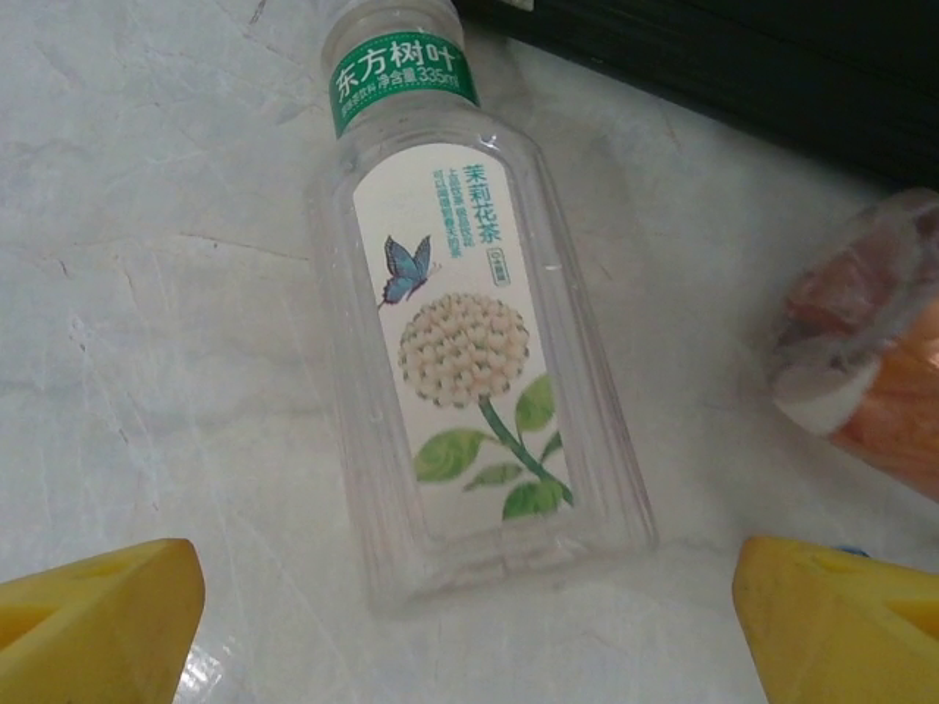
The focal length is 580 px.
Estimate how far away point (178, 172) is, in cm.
18.7
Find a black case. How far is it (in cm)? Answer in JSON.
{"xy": [832, 79], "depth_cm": 13.7}
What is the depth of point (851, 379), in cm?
11.0
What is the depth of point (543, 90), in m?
0.181
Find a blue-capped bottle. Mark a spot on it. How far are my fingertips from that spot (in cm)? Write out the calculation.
Where the fingertips would meet: at (466, 571), depth ≈ 9.3 cm
Blue-capped bottle: at (490, 465), depth ≈ 10.1 cm
Forward = object depth − fingertip depth = 10.1 − 9.3 = 0.8 cm
Right of the fingertips ≈ 0.4 cm
Down from the fingertips ≈ -1.6 cm
Total distance = √(forward² + right² + down²) = √(0.8² + 0.4² + (-1.6)²) = 1.8 cm
